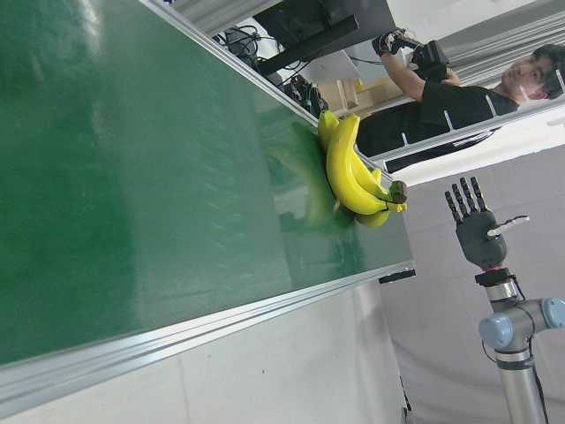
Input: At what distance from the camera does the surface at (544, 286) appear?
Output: 4.4 feet, roughly.
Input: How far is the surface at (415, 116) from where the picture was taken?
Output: About 5.6 feet.
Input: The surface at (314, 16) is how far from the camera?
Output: That's 3.8 feet.
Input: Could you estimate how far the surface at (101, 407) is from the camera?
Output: Somewhere near 1.4 feet.
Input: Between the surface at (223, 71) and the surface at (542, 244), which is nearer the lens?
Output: The surface at (223, 71) is closer to the camera.
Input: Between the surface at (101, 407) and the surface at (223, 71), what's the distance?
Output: Roughly 1.2 feet in a straight line.
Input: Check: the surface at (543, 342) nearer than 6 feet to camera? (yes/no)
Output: yes
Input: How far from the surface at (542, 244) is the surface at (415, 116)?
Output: That's roughly 2.3 feet.
